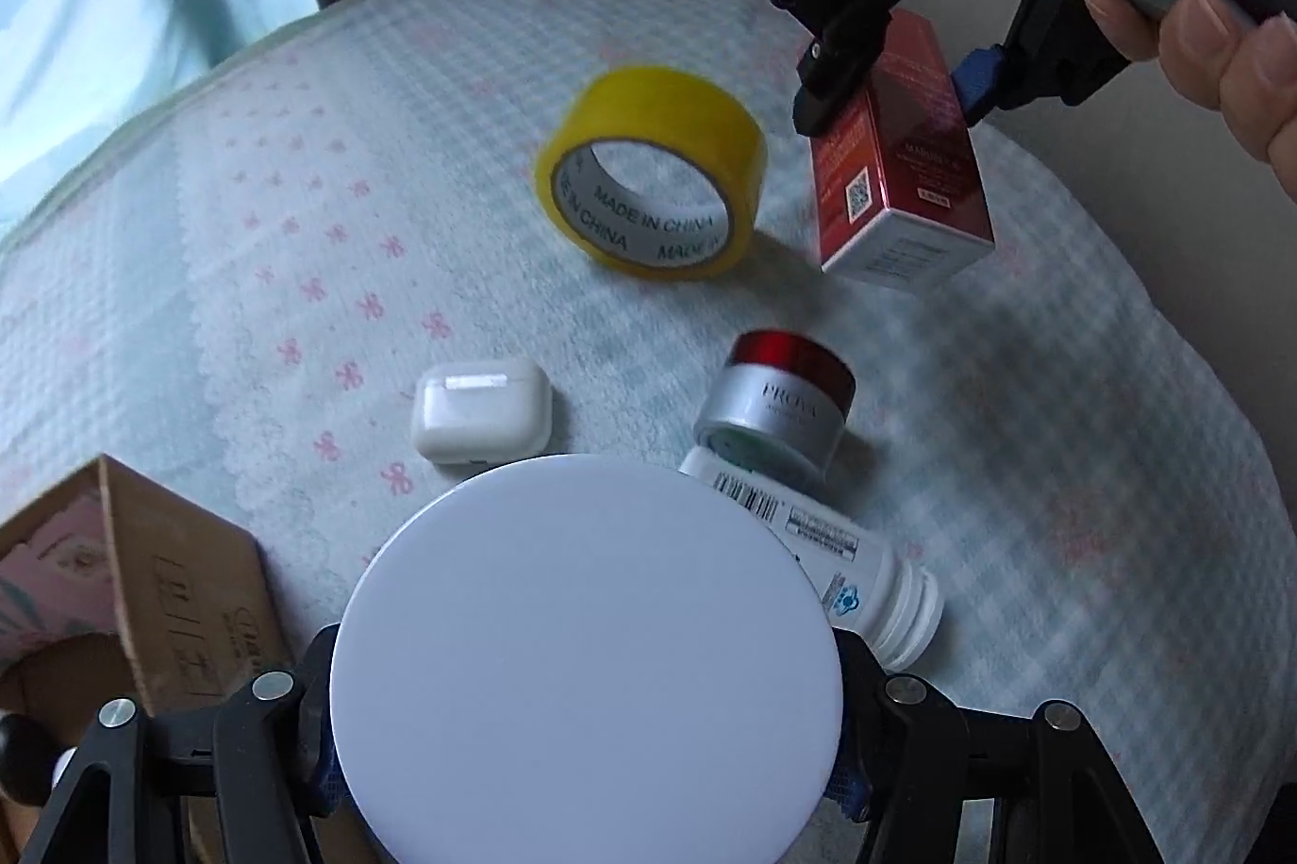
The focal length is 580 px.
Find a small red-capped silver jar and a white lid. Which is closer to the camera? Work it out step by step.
Small red-capped silver jar: at (778, 403), depth: about 18.9 cm
White lid: at (590, 692), depth: about 6.7 cm
Comparison: 6.7 < 18.9
Answer: white lid
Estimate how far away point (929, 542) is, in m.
0.206
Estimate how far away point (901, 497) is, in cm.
21.6
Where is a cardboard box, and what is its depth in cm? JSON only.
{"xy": [133, 552], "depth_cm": 13.7}
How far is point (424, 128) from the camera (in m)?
0.332
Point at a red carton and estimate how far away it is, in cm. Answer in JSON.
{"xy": [904, 215], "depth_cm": 13.1}
